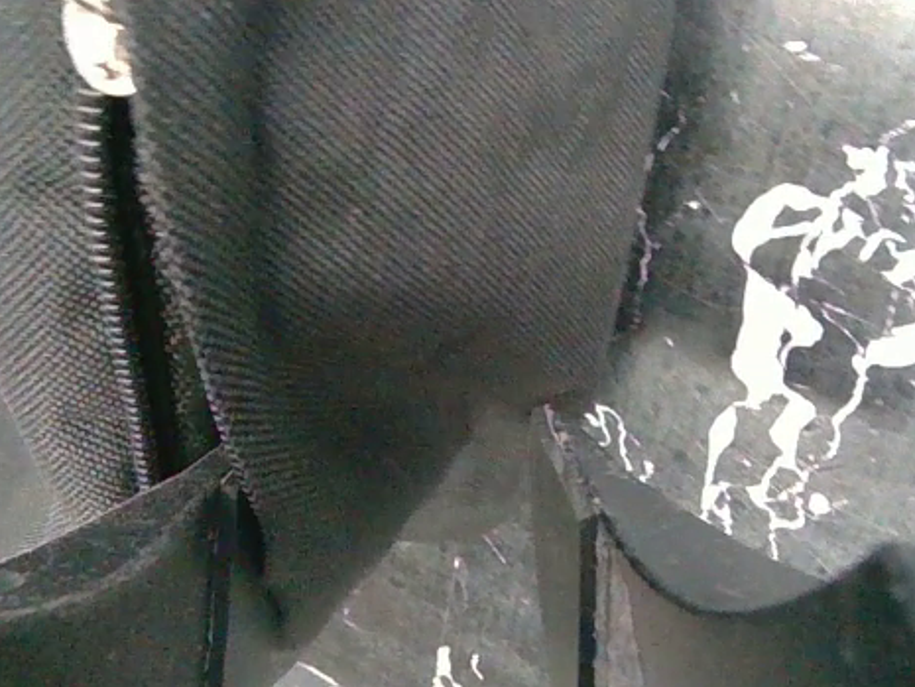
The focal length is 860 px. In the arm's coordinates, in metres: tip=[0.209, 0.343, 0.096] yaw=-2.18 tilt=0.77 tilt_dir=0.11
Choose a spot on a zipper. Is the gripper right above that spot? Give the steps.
Zipper: at (122, 284)
Going straight down, the gripper lands at: (411, 430)
Error right in the picture ≈ -0.018 m
Error up in the picture ≈ 0.034 m
Picture right, in the arm's axes = (cos(yaw), sin(yaw)) = (cos(-2.18), sin(-2.18)) = (-0.572, -0.820)
Picture up, in the arm's axes = (-sin(yaw), cos(yaw)) = (0.820, -0.572)
Move = error right × picture right + error up × picture up = -0.018 × (-0.572, -0.820) + 0.034 × (0.820, -0.572) = (0.038, -0.005) m
Goal = tip + move = (0.209, 0.343) + (0.038, -0.005) = (0.247, 0.338) m
Distance to move = √(0.038² + (-0.005)²) = 0.038 m
Lined up (within 0.02 m)? 0.038 ≥ 0.02, so no
